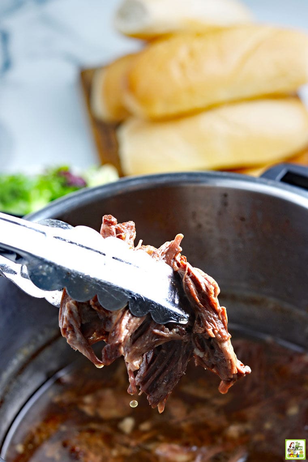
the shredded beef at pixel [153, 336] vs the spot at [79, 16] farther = The spot at [79, 16].
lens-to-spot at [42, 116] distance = 92 cm.
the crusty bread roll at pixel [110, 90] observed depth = 81 cm.
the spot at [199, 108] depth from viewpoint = 76 cm.
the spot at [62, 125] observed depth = 90 cm.
